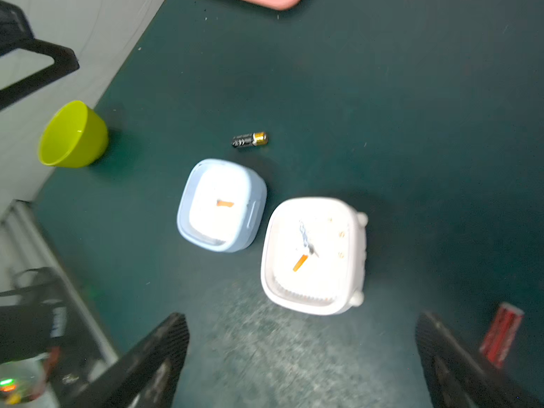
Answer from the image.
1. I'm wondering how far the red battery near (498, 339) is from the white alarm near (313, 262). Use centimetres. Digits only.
15.1
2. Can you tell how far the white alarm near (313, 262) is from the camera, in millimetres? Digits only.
211
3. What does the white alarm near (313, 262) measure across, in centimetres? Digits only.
9.4
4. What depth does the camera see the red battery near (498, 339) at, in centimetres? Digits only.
18.1
